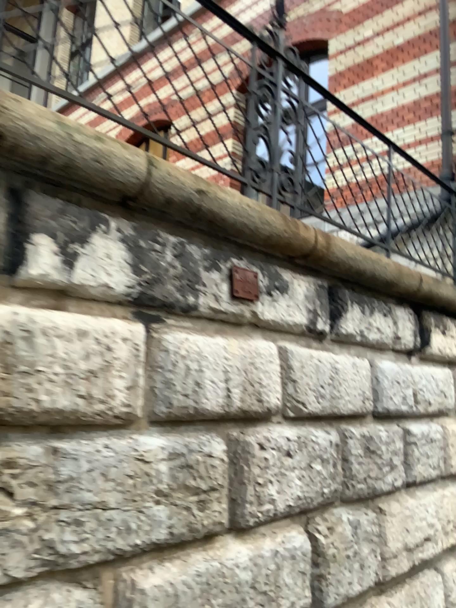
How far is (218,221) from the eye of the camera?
7.40ft

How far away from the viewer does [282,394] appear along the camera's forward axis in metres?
2.47

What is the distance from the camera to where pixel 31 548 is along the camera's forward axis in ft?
4.86

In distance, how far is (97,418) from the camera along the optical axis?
176 cm

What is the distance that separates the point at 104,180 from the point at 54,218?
0.80 ft

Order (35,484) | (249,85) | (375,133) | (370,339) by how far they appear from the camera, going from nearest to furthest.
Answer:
(35,484)
(249,85)
(370,339)
(375,133)

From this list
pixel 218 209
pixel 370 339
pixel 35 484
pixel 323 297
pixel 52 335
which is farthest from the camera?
pixel 370 339

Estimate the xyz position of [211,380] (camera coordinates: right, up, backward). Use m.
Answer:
(-0.07, -0.35, -2.14)

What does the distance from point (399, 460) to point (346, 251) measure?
4.54ft

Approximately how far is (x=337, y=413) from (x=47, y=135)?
6.80ft

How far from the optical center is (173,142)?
7.61 feet

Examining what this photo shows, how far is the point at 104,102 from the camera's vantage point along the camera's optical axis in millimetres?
2066

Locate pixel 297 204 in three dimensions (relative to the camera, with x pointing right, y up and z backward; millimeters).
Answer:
(418, 558, -3010)

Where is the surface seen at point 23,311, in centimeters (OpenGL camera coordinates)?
(-65, -4, -161)

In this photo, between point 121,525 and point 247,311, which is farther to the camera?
point 247,311

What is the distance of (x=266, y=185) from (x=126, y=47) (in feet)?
3.31

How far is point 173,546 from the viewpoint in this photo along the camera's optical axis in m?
1.91

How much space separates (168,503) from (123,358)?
0.57 m

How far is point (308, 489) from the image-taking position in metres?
2.53

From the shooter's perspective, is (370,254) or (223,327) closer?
(223,327)

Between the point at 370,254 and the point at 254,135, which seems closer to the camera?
the point at 254,135

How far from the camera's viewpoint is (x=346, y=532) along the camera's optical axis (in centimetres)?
265

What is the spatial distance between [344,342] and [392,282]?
1.78 ft
